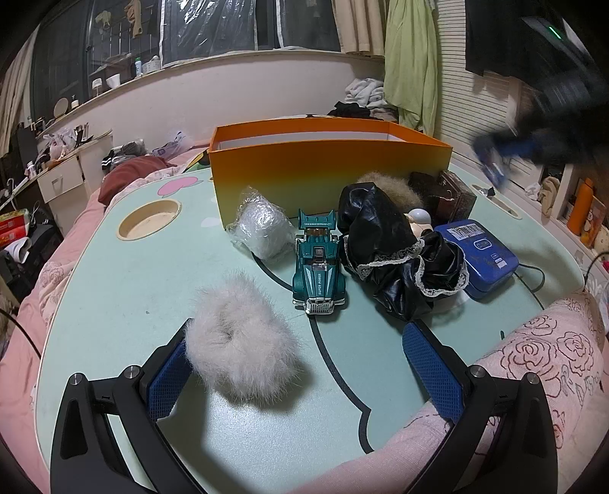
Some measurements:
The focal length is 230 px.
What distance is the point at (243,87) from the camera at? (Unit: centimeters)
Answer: The z-distance from the camera to the point at (243,87) is 110.1cm.
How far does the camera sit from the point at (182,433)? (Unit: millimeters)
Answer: The point at (182,433) lies at roughly 70mm from the camera.
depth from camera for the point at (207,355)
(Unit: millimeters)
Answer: The z-distance from the camera to the point at (207,355) is 80mm.
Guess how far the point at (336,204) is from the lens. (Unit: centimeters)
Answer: From where the picture was taken, the point at (336,204) is about 20.0cm away.
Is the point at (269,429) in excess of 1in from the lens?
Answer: yes
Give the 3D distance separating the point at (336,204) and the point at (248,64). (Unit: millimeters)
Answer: The distance from the point at (336,204) to the point at (248,64) is 1401mm.
